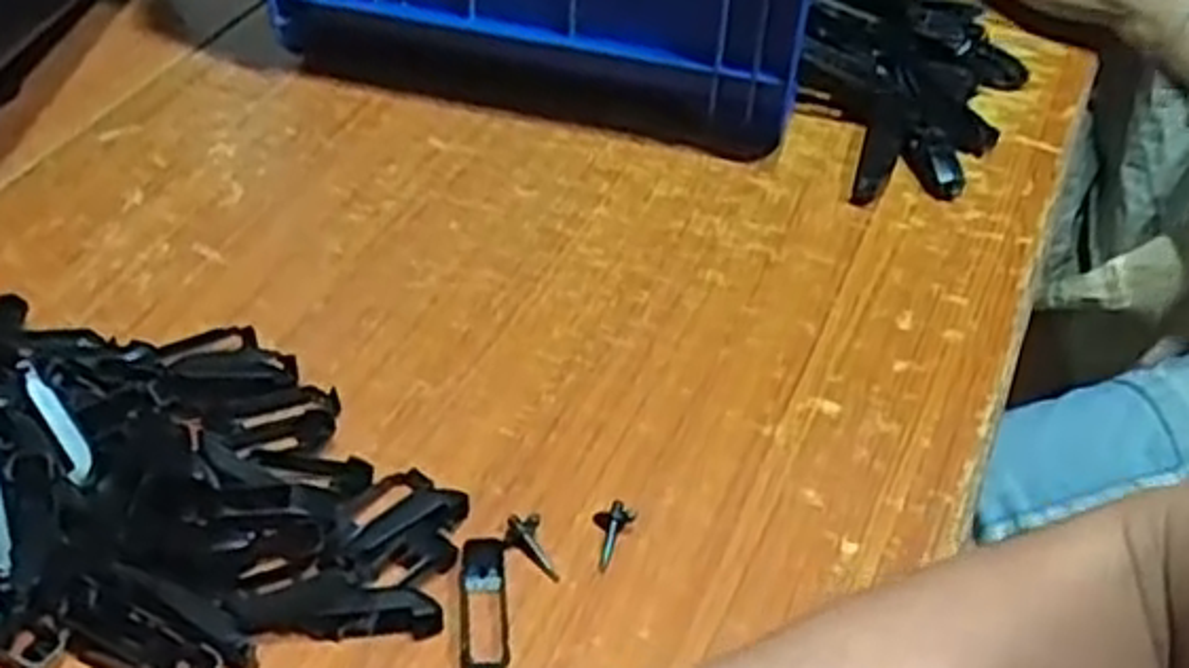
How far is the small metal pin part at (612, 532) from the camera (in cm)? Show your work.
Edge pixels: (633, 510), (598, 570)
Physical size ≈ 2.7 cm
Size in pixels = sqrt((633 - 598)^2 + (570 - 510)^2) = 69 px
Focal length ≈ 1190 px
Depth = focal length * physical size / size in pixels = 1190 * 2.7 / 69 = 46.6 cm
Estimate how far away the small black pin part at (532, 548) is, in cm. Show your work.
Edge pixels: (532, 513), (554, 582)
Physical size ≈ 2.8 cm
Size in pixels = sqrt((554 - 532)^2 + (582 - 513)^2) = 72 px
Depth = focal length * physical size / size in pixels = 1190 * 2.8 / 72 = 46.3 cm
